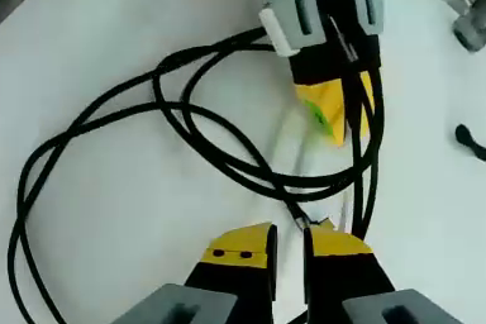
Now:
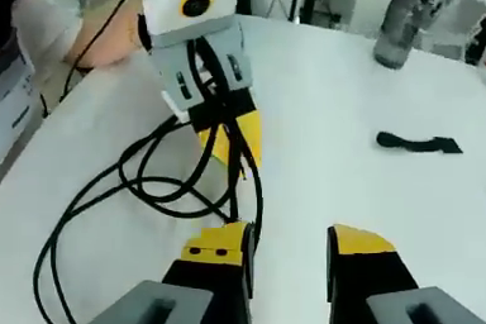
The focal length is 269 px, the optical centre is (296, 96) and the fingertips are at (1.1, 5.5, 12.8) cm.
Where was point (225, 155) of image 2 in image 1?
[337, 117]
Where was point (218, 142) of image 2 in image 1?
[327, 97]
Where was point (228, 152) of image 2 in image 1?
[342, 116]
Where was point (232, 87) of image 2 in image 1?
[363, 31]
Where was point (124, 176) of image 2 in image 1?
[161, 93]
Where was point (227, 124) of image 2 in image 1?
[345, 80]
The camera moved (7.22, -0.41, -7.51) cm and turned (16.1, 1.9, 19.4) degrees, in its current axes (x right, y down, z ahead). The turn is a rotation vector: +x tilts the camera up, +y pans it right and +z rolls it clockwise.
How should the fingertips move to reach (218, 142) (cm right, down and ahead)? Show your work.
Same point in image 1: (327, 97)
Lens distortion: small
Corrected for the turn = (327, 97) rotated by (-16.1, -1.9, -19.4) degrees = (331, 164)
Parallax in x = 331 - 218 = 113 px
Pixels from centre = 331 - 296 = 35 px
Depth = (focal length · move right - pixels from centre · move ahead) / parallax = (269 · 7.22 - 35 · (-7.51)) / 113 = (1942.18 - (-262.85)) / 113 = 2205.03 / 113 = 19.5 cm
Right of the camera ≈ -5.9 cm
Down from the camera ≈ 3.5 cm
Offset = (right, down, depth) - fingertips = (-5.9, 3.5, 19.5) - (1.1, 5.5, 12.8) = (-7.0, -2.0, 6.7) cm
Is that point where the fingertips would close? no
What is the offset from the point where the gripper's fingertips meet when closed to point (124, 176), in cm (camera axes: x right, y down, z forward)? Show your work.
Same point in image 1: (161, 93)
Lens distortion: too large to triangulate
Estimated depth ≈ 20.5 cm
Right of the camera ≈ -16.0 cm
Down from the camera ≈ 7.5 cm
Offset = (right, down, depth) - fingertips = (-16.0, 7.5, 20.5) - (1.1, 5.5, 12.8) = (-17.1, 2.0, 7.7) cm
Is that point where the fingertips would close? no
